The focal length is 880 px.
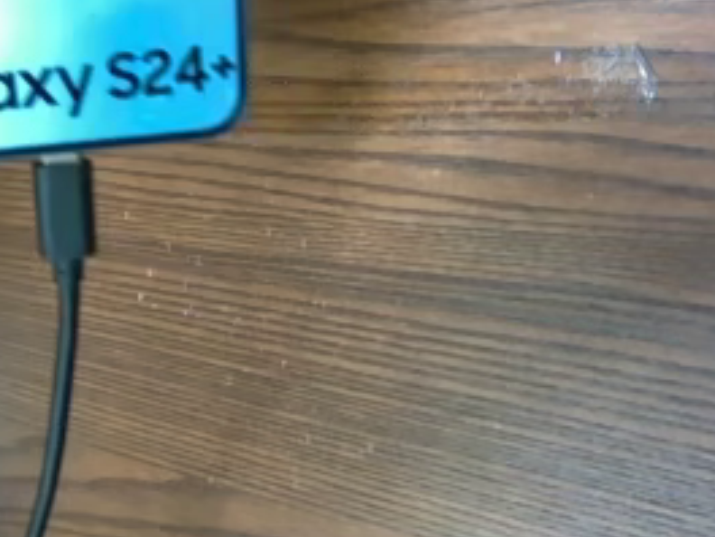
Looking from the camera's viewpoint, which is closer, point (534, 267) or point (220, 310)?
point (534, 267)

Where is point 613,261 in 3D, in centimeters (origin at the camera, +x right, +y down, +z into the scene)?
(6.4, -0.2, 25.0)

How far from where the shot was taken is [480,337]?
270 mm

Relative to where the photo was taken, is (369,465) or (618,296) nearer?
(618,296)

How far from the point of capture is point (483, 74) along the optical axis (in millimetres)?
253

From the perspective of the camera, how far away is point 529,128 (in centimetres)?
25.1

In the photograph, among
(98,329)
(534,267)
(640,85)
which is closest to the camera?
(640,85)

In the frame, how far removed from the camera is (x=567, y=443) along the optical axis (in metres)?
0.267

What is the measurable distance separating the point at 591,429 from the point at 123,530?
192 millimetres

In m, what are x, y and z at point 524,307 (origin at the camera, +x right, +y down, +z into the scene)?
(0.044, 0.011, 0.263)

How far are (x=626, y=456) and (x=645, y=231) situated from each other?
0.205 feet

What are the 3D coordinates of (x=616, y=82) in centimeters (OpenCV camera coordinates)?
(6.2, -4.6, 24.0)

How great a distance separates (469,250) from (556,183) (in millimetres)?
30

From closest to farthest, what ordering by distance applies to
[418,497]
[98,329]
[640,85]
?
[640,85] < [418,497] < [98,329]

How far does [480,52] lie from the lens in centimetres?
25.2

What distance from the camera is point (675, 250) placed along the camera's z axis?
24.4 cm

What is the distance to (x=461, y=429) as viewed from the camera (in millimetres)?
279

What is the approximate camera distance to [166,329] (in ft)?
1.043

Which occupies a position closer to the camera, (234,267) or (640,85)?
(640,85)

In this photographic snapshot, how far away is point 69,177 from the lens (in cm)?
16.8

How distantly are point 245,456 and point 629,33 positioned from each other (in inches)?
7.15

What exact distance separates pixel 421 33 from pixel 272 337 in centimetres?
10.8

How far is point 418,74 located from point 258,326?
0.324 feet
